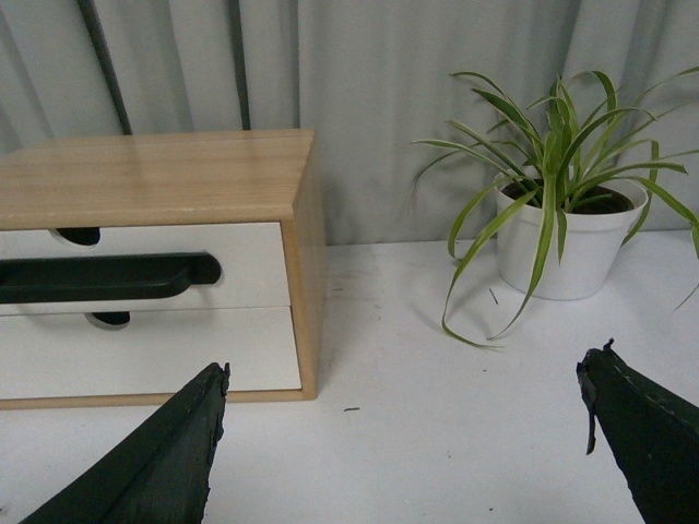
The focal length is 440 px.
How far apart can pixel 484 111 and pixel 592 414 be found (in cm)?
58.6

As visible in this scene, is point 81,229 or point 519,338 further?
point 519,338

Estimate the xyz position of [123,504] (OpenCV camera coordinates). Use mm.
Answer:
(-35, 36, 66)

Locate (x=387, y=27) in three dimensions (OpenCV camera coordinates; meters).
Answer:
(0.047, -0.304, 0.549)

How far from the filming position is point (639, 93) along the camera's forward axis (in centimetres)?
58.2

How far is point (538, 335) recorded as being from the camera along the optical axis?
1.715ft

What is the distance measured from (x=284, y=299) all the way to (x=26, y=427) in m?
0.306

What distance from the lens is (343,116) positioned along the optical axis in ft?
1.991

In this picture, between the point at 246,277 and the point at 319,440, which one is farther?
the point at 319,440

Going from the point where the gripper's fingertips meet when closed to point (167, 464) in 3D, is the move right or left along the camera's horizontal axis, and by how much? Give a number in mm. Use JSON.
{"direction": "left", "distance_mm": 40}

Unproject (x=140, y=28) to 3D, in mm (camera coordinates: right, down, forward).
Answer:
(-257, -293, 529)

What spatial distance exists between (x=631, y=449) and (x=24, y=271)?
1.316 feet

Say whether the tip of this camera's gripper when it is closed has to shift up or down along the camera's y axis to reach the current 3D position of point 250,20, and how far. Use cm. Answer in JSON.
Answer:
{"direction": "up", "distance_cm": 32.4}

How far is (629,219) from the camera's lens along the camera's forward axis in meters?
0.504

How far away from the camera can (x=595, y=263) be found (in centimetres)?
54.0

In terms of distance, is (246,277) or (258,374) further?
(258,374)

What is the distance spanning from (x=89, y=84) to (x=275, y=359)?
1.473 ft

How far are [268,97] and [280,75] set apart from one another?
33 millimetres

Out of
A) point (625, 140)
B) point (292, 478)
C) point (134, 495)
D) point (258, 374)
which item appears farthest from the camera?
point (625, 140)

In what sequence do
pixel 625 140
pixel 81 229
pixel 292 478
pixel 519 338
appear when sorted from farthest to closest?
pixel 625 140
pixel 519 338
pixel 292 478
pixel 81 229

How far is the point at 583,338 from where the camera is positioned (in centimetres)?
51.3

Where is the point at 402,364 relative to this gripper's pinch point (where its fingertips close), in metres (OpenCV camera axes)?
(0.052, 0.087, 0.391)

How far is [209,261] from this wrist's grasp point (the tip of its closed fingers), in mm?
275

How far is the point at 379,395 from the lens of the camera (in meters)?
0.451

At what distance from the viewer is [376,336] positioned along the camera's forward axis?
53.3cm

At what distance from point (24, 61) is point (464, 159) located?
1.964ft

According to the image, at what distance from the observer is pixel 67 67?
546 mm
